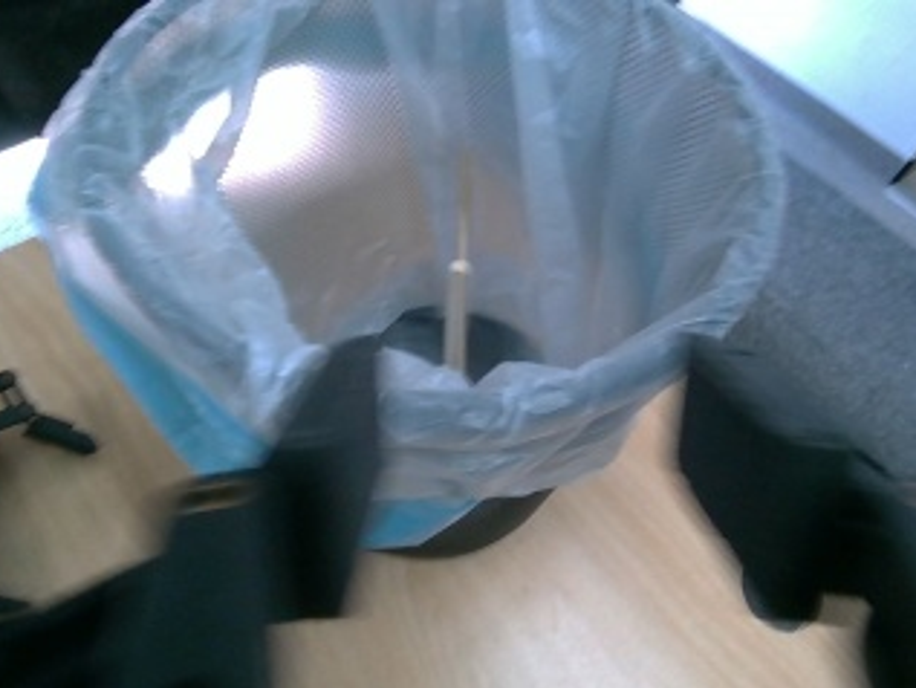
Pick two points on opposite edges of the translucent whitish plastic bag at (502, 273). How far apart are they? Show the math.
Actual size ~ 21.8 cm
Opposite edges: (59, 273), (764, 273)
Apparent size = 764 - 59 = 705 px
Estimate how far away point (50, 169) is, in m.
0.196
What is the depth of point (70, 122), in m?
0.198
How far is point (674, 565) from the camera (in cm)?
40.5
